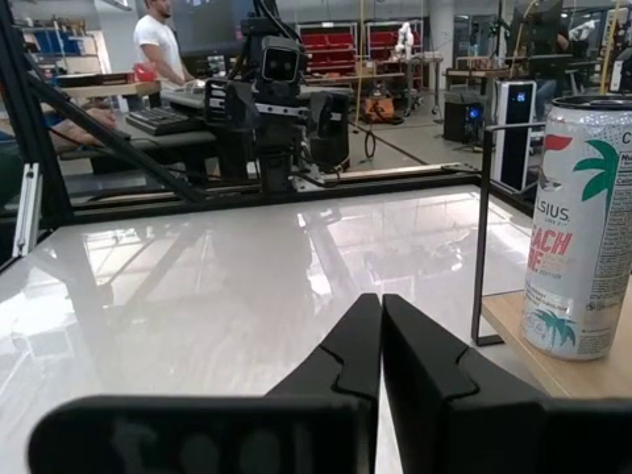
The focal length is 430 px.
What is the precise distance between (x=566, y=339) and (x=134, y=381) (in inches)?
12.26

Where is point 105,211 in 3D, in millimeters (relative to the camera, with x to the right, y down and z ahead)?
(-335, -41, 701)

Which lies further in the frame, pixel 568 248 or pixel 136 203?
pixel 136 203

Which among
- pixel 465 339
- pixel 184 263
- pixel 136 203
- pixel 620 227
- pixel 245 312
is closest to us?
pixel 620 227

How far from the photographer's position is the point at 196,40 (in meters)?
3.02

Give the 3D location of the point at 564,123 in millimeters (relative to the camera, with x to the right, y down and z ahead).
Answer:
(138, -63, 229)

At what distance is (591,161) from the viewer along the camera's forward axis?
0.22 m

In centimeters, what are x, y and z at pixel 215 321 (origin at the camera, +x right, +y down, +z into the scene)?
(-9.4, 8.0, 40.8)

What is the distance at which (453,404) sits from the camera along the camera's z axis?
0.06 metres

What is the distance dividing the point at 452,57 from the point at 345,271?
4.15 meters

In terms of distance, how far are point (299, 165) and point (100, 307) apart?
1.480 feet

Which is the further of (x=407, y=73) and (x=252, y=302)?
(x=407, y=73)

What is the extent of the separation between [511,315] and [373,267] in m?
0.20

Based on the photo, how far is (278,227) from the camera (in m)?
0.62

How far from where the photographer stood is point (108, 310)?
430 mm

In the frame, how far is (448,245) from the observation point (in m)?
0.54

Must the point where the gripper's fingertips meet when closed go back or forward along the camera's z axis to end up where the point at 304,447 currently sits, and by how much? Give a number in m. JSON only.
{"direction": "back", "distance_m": 0.074}

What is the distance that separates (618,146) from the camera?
216 mm

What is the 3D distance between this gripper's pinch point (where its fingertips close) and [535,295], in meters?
0.21

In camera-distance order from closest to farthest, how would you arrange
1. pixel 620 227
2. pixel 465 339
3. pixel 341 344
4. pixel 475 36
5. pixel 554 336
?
1. pixel 341 344
2. pixel 620 227
3. pixel 554 336
4. pixel 465 339
5. pixel 475 36

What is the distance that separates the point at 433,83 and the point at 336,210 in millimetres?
3911

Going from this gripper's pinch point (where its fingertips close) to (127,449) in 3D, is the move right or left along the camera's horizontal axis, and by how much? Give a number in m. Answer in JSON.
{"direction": "left", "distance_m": 0.032}

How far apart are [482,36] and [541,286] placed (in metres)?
4.33

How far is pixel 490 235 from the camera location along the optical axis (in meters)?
0.56

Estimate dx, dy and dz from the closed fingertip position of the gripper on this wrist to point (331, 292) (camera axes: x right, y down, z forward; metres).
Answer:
(0.000, 0.039, 0.338)

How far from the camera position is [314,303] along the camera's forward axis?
42.9 cm

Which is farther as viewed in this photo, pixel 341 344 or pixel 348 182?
pixel 348 182
